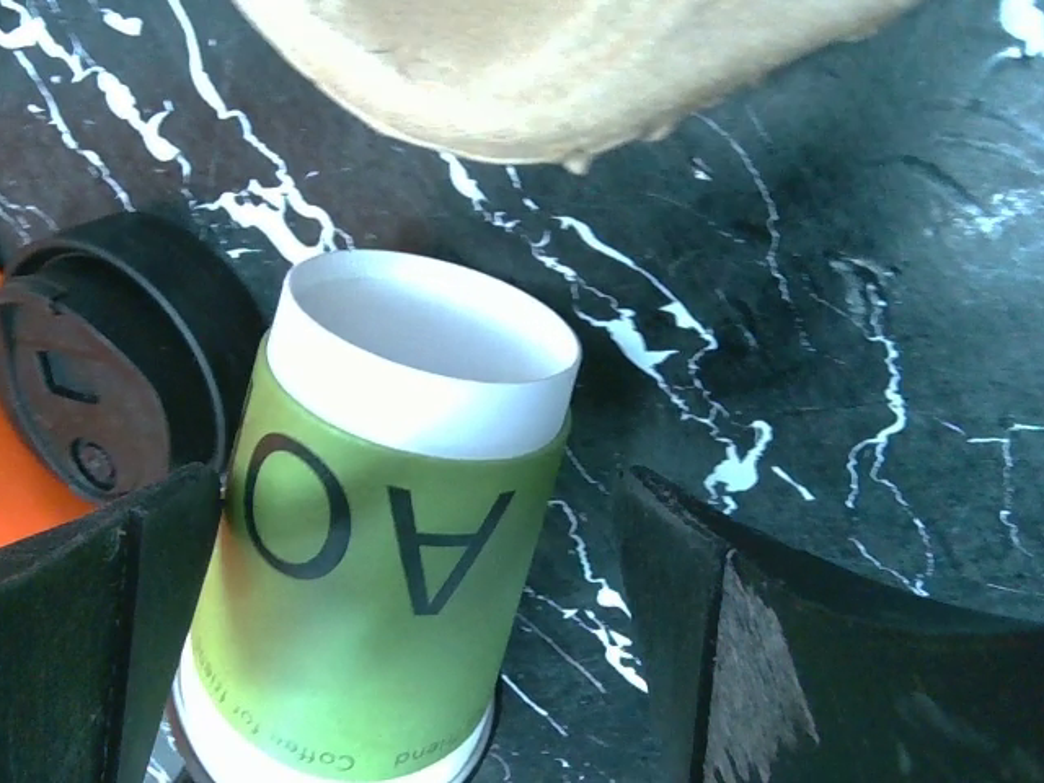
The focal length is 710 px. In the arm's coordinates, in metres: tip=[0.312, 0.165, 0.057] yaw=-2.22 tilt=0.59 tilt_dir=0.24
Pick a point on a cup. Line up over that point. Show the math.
Cup: at (405, 420)
Spot straight below the gripper: (411, 482)
Gap right in the picture ≈ 0.009 m
Gap up in the picture ≈ 0.027 m
Picture right, in the arm's axes = (cos(yaw), sin(yaw)) = (cos(-2.22), sin(-2.22)) = (-0.605, -0.797)
Picture up, in the arm's axes = (-sin(yaw), cos(yaw)) = (0.797, -0.605)
Move = gap right × picture right + gap up × picture up = 0.009 × (-0.605, -0.797) + 0.027 × (0.797, -0.605) = (0.016, -0.024) m
Goal = tip + move = (0.312, 0.165) + (0.016, -0.024) = (0.328, 0.141) m
Distance to move = √(0.016² + (-0.024)²) = 0.029 m
Already lined up (within 0.02 m)? 0.029 ≥ 0.02, so no
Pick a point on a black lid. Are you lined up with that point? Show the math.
Black lid: at (118, 318)
Spot straight below the gripper: (411, 482)
Gap right in the picture ≈ -0.090 m
Gap up in the picture ≈ 0.017 m
Picture right, in the arm's axes = (cos(yaw), sin(yaw)) = (cos(-2.22), sin(-2.22)) = (-0.605, -0.797)
Picture up, in the arm's axes = (-sin(yaw), cos(yaw)) = (0.797, -0.605)
Move = gap right × picture right + gap up × picture up = -0.090 × (-0.605, -0.797) + 0.017 × (0.797, -0.605) = (0.068, 0.061) m
Goal = tip + move = (0.312, 0.165) + (0.068, 0.061) = (0.380, 0.226) m
Distance to move = √(0.068² + 0.061²) = 0.091 m
Lined up (within 0.02 m)? 0.091 ≥ 0.02, so no
